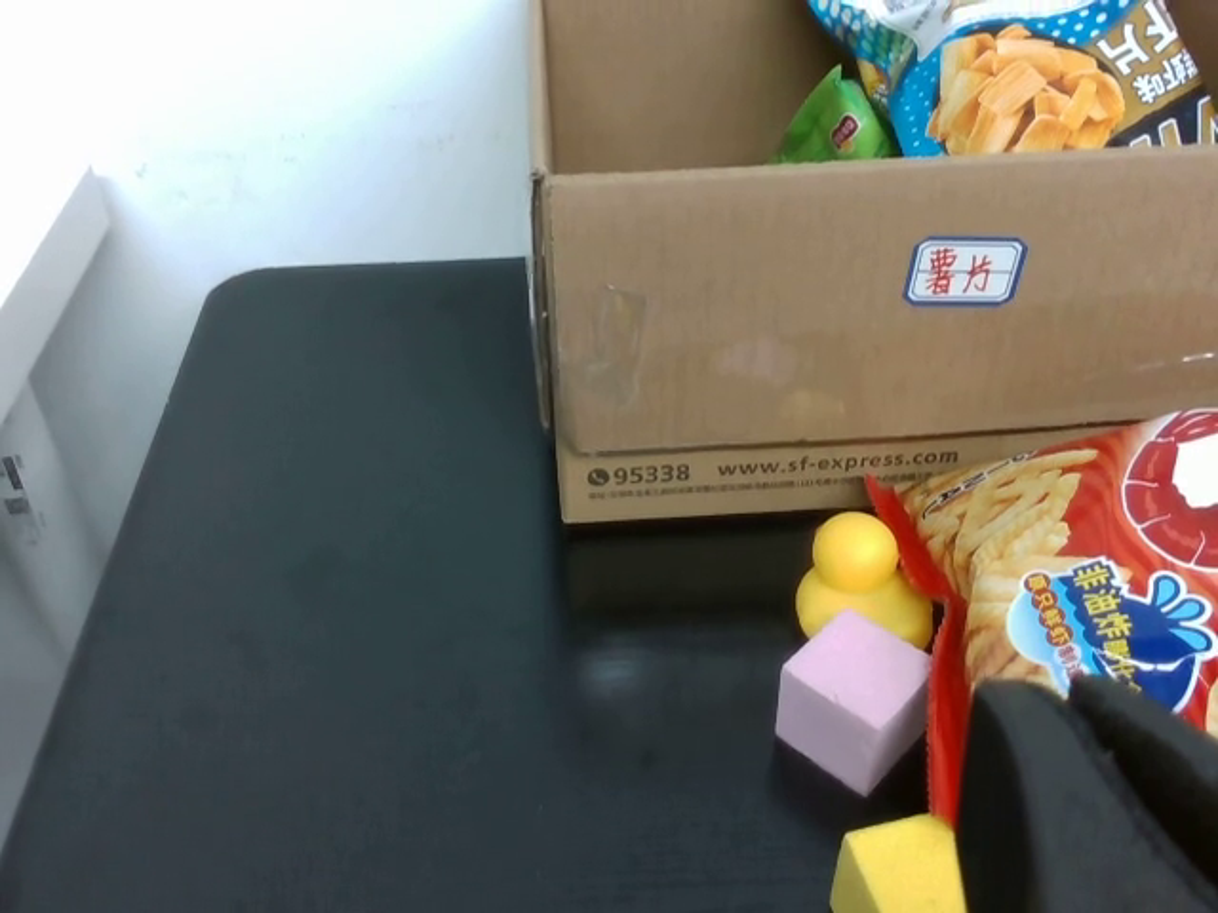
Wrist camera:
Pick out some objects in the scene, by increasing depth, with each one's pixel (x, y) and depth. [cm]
yellow cube: [910, 864], 30.7 cm
pink cube: [853, 700], 35.1 cm
yellow rubber duck: [855, 556], 39.5 cm
cardboard box: [720, 331], 39.8 cm
blue snack bag: [950, 77], 45.7 cm
green snack bag: [838, 120], 48.8 cm

